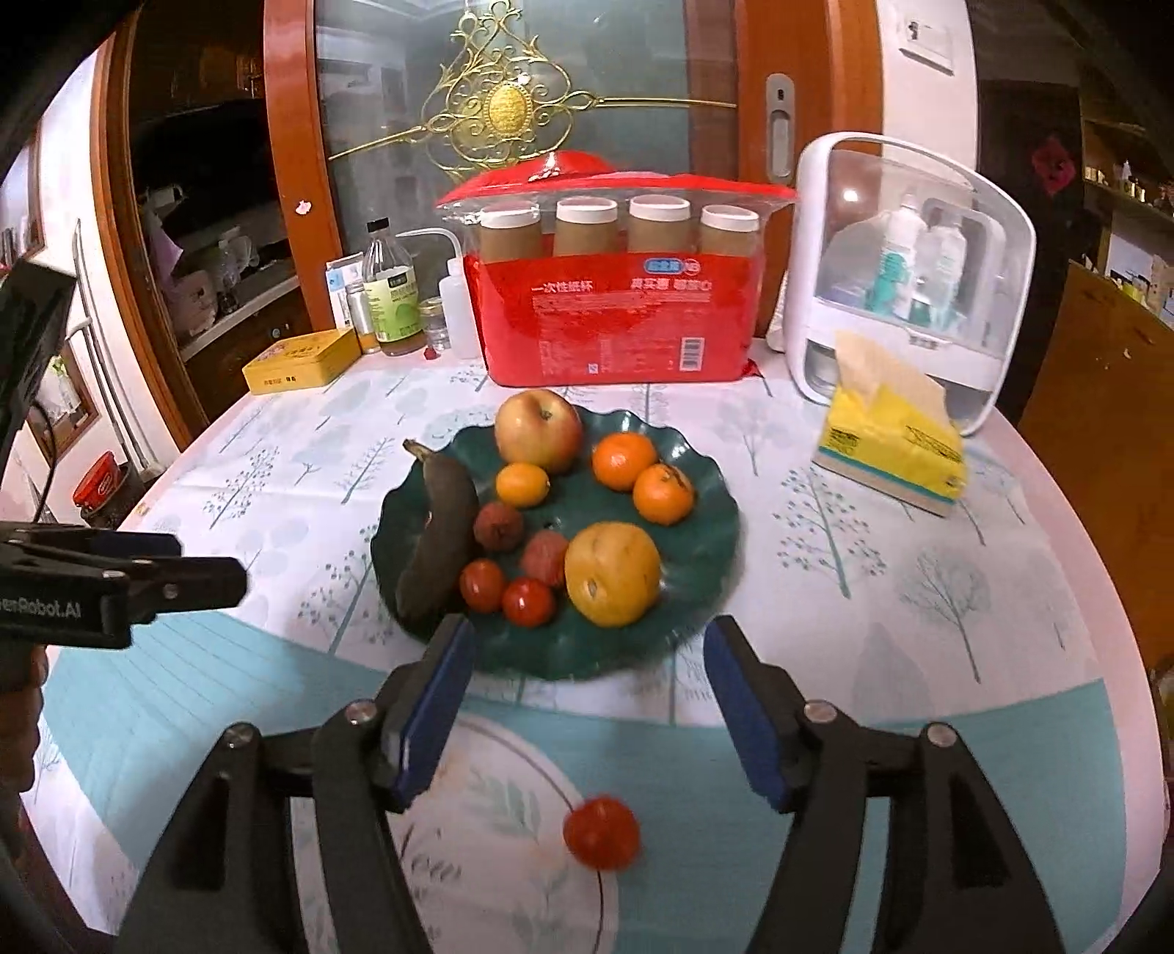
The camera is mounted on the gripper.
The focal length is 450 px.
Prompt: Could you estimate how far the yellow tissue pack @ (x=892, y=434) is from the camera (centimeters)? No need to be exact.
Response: 29 cm.

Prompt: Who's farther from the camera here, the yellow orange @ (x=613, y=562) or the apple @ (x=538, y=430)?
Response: The apple.

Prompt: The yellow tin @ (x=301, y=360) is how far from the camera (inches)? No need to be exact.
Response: 20 in.

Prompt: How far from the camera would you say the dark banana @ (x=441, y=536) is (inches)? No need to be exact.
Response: 10 in.

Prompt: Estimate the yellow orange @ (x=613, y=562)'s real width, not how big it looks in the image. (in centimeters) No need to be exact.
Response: 5 cm.

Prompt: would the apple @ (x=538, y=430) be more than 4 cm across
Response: Yep.

